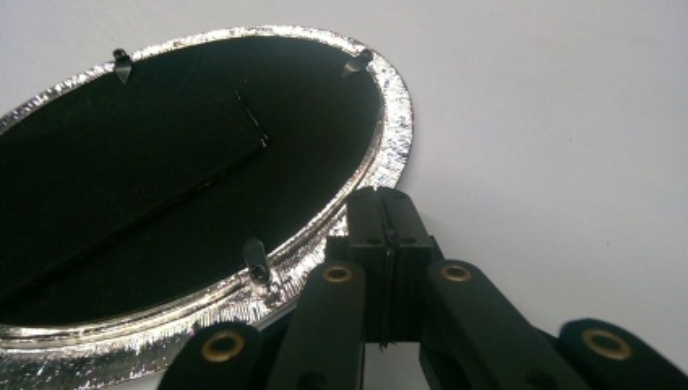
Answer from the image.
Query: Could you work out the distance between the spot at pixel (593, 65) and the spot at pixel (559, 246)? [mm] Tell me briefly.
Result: Estimated: 103 mm.
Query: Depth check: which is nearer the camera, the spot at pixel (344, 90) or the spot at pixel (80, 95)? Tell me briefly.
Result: Closer: the spot at pixel (344, 90)
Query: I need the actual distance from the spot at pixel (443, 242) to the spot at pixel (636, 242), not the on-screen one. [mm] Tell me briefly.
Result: My estimate is 66 mm.
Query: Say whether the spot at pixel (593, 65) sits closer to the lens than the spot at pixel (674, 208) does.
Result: Nope
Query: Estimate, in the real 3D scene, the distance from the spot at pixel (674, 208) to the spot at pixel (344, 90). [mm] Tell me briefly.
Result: I get 129 mm.
